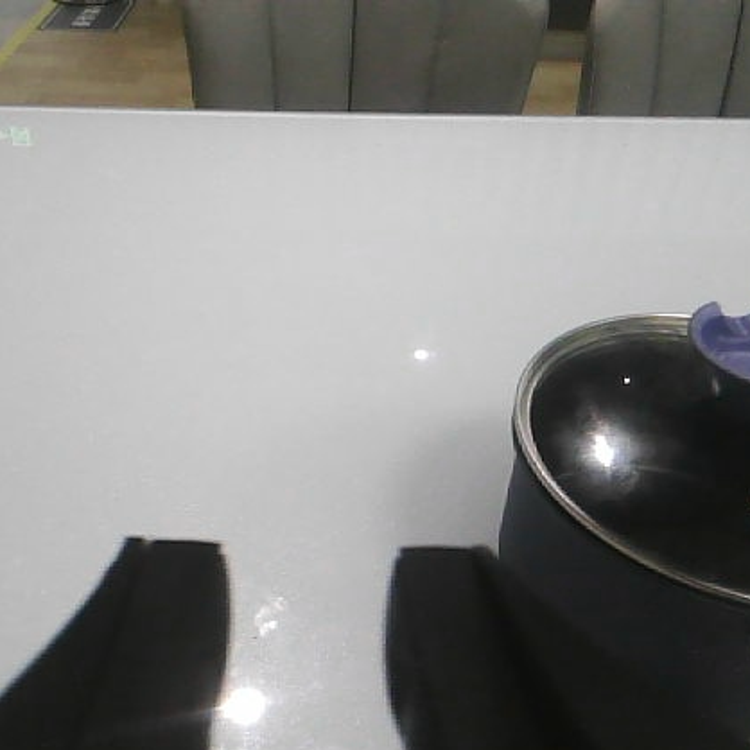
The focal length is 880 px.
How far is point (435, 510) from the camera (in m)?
0.443
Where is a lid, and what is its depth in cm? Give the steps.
Location: (722, 453)
Opposite edges: (701, 309), (701, 587)
Apparent size = 587 - 309 = 278 px
Physical size ~ 10.6 cm
Distance = focal length * physical size / apparent size = 880 * 10.6 / 278 = 33.6 cm
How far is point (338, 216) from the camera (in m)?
0.689
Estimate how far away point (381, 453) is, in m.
0.477
